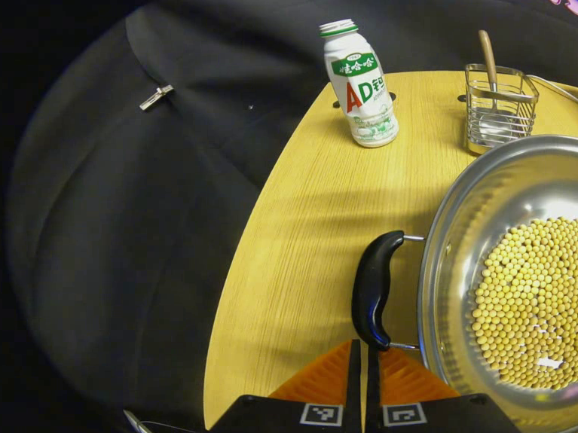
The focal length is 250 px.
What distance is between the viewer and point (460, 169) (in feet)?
0.690

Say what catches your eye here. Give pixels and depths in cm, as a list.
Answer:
- wooden table (311, 212): 26.6 cm

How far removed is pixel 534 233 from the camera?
123 mm

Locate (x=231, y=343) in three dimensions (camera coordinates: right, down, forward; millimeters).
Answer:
(-71, 146, 218)

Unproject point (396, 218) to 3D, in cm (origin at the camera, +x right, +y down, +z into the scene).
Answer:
(10.2, 0.1, 21.3)

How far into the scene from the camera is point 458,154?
22.0cm

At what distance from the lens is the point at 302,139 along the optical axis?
1.209 ft

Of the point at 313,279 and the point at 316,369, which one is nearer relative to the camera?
the point at 316,369

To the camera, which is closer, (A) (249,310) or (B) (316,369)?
(B) (316,369)

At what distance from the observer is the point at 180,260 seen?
21.55 inches

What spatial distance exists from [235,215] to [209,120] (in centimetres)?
31.3

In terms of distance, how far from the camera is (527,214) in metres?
0.130

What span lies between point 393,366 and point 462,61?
0.658 meters

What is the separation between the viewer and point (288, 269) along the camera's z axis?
0.779 ft

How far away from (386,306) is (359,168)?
0.182m

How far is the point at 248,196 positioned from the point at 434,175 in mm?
576

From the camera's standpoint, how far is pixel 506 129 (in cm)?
15.8

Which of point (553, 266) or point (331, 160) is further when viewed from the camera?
point (331, 160)
